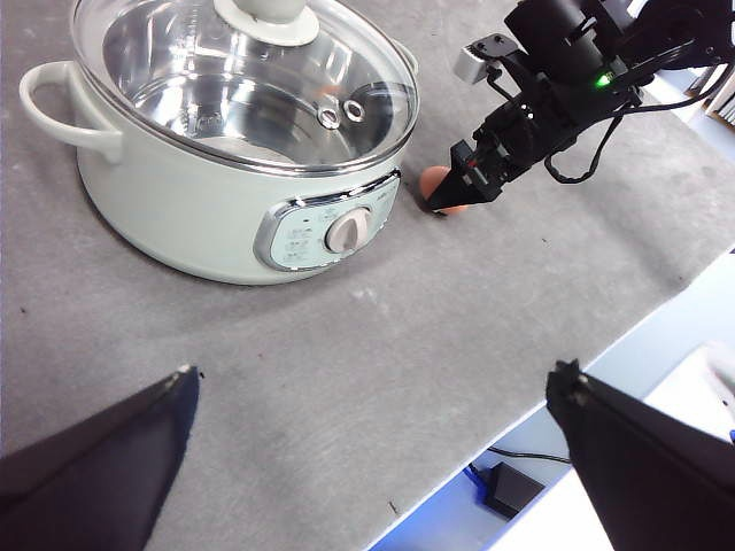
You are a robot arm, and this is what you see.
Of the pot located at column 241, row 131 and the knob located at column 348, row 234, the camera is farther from the pot.
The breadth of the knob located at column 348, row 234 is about 1.3 in.
